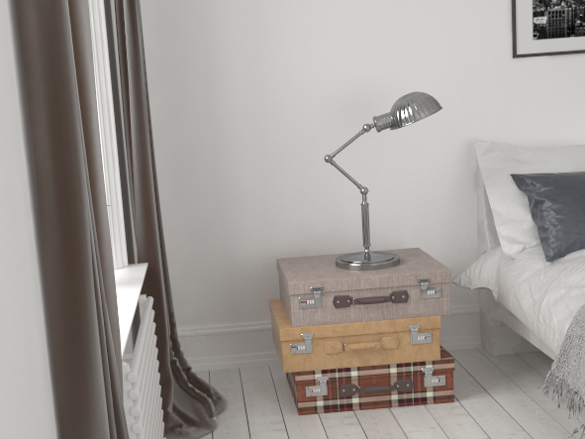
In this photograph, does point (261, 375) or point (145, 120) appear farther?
point (261, 375)

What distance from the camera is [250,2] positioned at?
3982 mm

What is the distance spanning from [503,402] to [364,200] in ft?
3.23

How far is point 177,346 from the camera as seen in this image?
3.63 meters

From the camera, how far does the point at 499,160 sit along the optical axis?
3992mm

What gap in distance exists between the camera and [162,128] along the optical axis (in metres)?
4.02

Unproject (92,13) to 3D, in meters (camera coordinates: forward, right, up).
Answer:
(3.13, -0.72, 0.74)

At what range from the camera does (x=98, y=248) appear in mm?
1904

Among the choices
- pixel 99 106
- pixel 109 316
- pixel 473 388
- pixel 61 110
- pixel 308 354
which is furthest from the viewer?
pixel 473 388

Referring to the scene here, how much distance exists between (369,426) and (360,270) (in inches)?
24.6

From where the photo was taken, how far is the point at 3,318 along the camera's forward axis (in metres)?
1.32

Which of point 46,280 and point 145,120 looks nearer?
point 46,280

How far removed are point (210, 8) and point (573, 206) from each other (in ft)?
5.86

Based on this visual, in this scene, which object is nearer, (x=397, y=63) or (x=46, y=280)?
(x=46, y=280)

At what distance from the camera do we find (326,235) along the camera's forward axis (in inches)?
164

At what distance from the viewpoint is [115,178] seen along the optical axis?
3271 mm

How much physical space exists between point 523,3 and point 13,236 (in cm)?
324

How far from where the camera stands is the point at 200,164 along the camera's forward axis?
4.06 meters

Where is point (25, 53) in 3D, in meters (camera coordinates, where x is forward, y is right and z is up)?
(1.56, -0.48, 0.30)

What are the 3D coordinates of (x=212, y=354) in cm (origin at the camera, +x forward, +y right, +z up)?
(418, -38, -65)

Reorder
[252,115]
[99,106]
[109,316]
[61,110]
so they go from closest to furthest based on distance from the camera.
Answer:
1. [61,110]
2. [109,316]
3. [99,106]
4. [252,115]

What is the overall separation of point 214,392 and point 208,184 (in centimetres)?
98

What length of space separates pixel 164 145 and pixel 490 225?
1544mm
